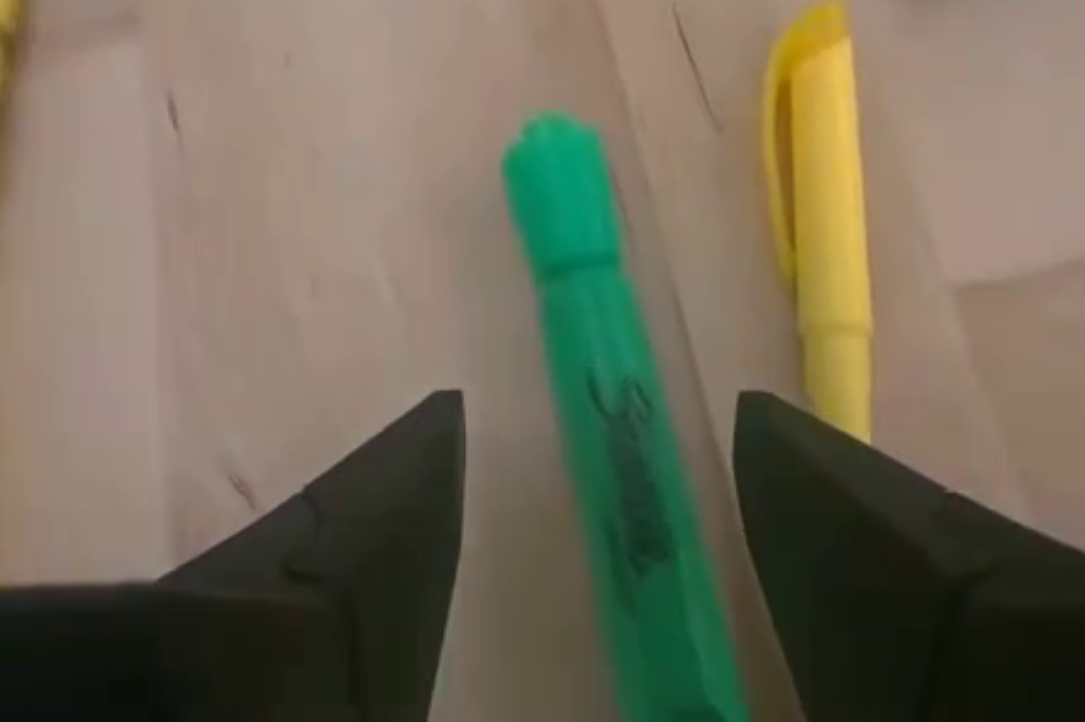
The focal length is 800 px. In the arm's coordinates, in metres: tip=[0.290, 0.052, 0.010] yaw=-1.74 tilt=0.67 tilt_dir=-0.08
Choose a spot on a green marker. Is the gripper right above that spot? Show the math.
Green marker: at (588, 357)
Going straight down, the gripper lands at: (607, 434)
Offset right in the picture ≈ -0.002 m
Offset up in the picture ≈ 0.012 m
Picture right, in the arm's axes = (cos(yaw), sin(yaw)) = (cos(-1.74), sin(-1.74)) = (-0.168, -0.986)
Picture up, in the arm's axes = (-sin(yaw), cos(yaw)) = (0.986, -0.168)
Move = offset right × picture right + offset up × picture up = -0.002 × (-0.168, -0.986) + 0.012 × (0.986, -0.168) = (0.012, 0.000) m
New position = tip + move = (0.290, 0.052) + (0.012, 0.000) = (0.302, 0.052) m
Length of the move = √(0.012² + 0.000²) = 0.012 m
Lined up (within 0.02 m)? 0.012 < 0.02, so yes
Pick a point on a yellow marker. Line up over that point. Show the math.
Yellow marker: at (827, 213)
Going straight down, the gripper lands at: (607, 434)
Offset right in the picture ≈ 0.039 m
Offset up in the picture ≈ 0.038 m
Picture right, in the arm's axes = (cos(yaw), sin(yaw)) = (cos(-1.74), sin(-1.74)) = (-0.168, -0.986)
Picture up, in the arm's axes = (-sin(yaw), cos(yaw)) = (0.986, -0.168)
Move = offset right × picture right + offset up × picture up = 0.039 × (-0.168, -0.986) + 0.038 × (0.986, -0.168) = (0.031, -0.045) m
New position = tip + move = (0.290, 0.052) + (0.031, -0.045) = (0.321, 0.007) m
Length of the move = √(0.031² + (-0.045)²) = 0.055 m
Lined up already (within 0.02 m)? 0.055 ≥ 0.02, so no
